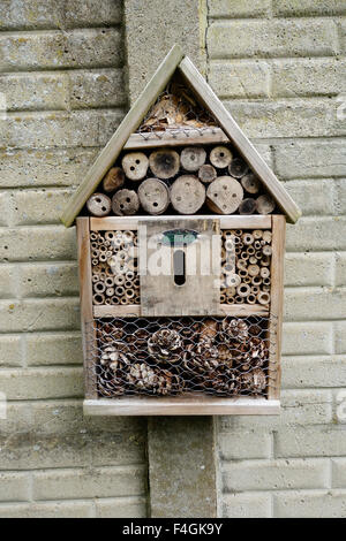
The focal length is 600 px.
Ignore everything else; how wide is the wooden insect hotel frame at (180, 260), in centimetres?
About 27.5 cm.
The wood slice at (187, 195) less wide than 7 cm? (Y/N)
Y.
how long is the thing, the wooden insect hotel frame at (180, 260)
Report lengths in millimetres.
About 494 mm.
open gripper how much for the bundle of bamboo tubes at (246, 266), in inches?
About 2.5 in.
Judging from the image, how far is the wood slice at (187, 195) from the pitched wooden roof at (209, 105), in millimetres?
About 119 mm.
